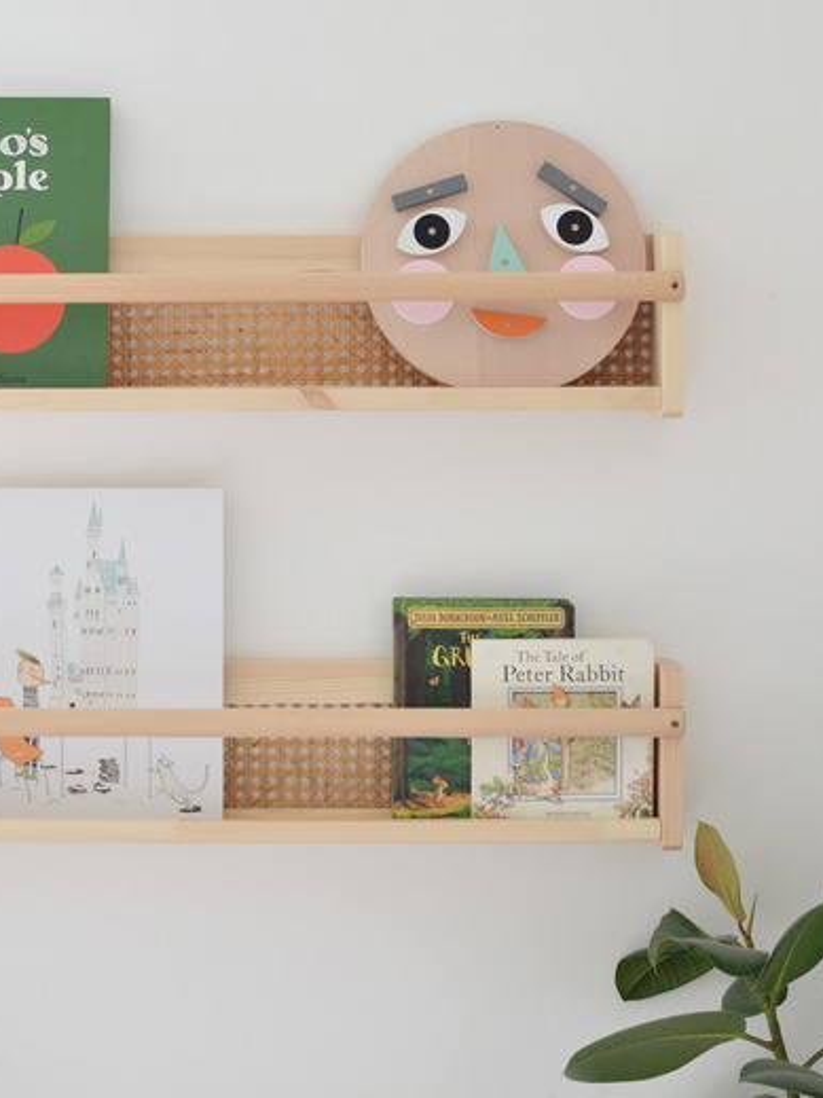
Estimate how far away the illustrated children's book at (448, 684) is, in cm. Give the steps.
Edges: (467, 598), (467, 817)
True span ~ 23.3 cm
Apparent span = 817 - 598 = 219 px
Focal length ~ 1250 px
Depth = focal length * true span / apparent span = 1250 * 23.3 / 219 = 133.0 cm
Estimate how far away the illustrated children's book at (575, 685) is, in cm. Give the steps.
Edges: (470, 745), (654, 745)
True span ~ 19.3 cm
Apparent span = 654 - 470 = 184 px
Depth = focal length * true span / apparent span = 1250 * 19.3 / 184 = 131.1 cm
